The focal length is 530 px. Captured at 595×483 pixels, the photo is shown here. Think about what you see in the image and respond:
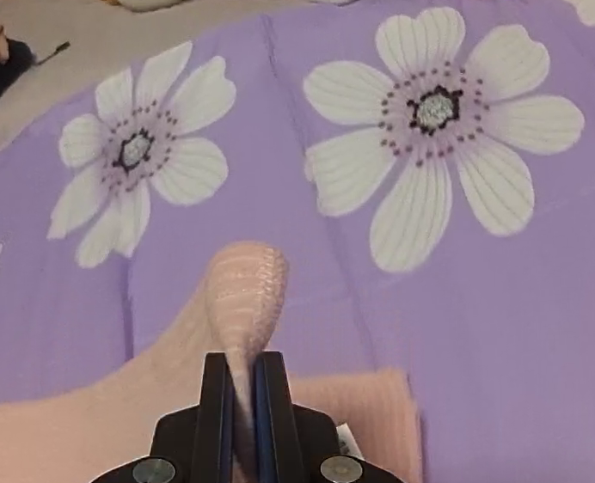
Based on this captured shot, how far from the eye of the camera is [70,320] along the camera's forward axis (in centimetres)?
41.6

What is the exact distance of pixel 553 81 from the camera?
0.398 metres

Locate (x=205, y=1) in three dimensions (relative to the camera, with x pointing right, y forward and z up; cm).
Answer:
(-13.0, 71.5, 35.3)

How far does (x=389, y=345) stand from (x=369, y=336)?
0.048 ft

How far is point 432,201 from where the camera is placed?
1.233 ft

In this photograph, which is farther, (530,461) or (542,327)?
(542,327)

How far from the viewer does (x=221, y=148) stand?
0.481m

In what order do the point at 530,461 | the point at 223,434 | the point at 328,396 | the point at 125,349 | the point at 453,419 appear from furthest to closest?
the point at 125,349 → the point at 328,396 → the point at 453,419 → the point at 530,461 → the point at 223,434

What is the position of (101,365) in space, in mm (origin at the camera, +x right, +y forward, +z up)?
(-146, 373, -95)

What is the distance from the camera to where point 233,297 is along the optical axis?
0.444ft

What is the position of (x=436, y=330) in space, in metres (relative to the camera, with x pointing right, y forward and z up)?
(0.086, 0.316, -0.054)

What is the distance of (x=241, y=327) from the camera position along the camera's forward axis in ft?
0.423

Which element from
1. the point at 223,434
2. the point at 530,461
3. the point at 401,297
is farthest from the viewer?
the point at 401,297

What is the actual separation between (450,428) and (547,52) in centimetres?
33.5

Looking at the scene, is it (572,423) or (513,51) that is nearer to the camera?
(572,423)

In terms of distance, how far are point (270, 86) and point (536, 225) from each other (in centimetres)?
27.5

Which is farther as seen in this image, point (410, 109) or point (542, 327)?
point (410, 109)

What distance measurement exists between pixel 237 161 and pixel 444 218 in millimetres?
194

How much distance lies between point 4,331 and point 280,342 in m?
0.271

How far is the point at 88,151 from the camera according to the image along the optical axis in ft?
1.807

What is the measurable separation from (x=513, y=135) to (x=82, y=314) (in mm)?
377

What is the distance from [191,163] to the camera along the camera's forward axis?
48.5 cm

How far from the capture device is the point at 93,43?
72.2 centimetres
